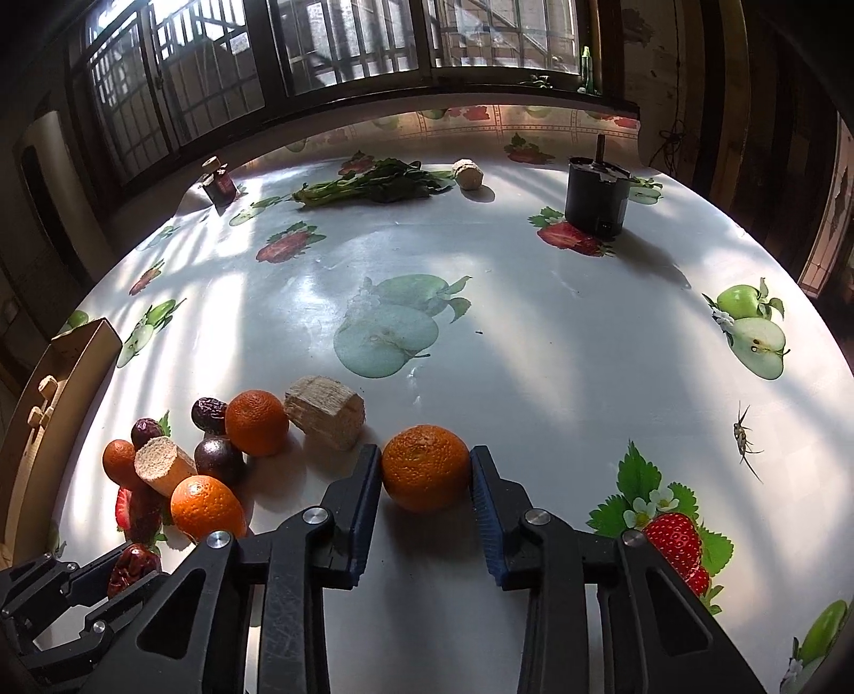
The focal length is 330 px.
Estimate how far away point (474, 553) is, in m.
0.11
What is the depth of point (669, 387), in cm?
13.9
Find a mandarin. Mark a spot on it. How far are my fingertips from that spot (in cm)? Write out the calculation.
Where the fingertips would meet: pixel (424, 459), depth ≈ 12.9 cm
Mandarin: pixel (425, 461), depth ≈ 10.6 cm
Ahead = object depth − fingertip depth = 10.6 − 12.9 = -2.3 cm
Right of the fingertips ≈ 0.0 cm
Down from the fingertips ≈ -0.6 cm
Straight-line distance = √(ahead² + right² + down²) = √((-2.3)² + 0.0² + (-0.6)²) = 2.4 cm
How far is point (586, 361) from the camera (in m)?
0.16
